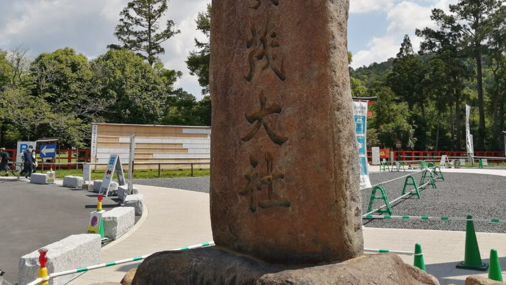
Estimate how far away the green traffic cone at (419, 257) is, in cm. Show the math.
Edge pixels: (416, 242), (421, 270)
Physical size ≈ 30.9 cm
Size in pixels = √((421 - 416)² + (270 - 242)²) = 28 px
Focal length ≈ 470 px
Distance = focal length · physical size / size in pixels = 470 · 30.9 / 28 = 518.7 cm
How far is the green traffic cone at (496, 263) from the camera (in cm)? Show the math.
Edge pixels: (492, 248), (498, 281)
Physical size ≈ 36.3 cm
Size in pixels = √((498 - 492)² + (281 - 248)²) = 34 px
Distance = focal length · physical size / size in pixels = 470 · 36.3 / 34 = 501.8 cm
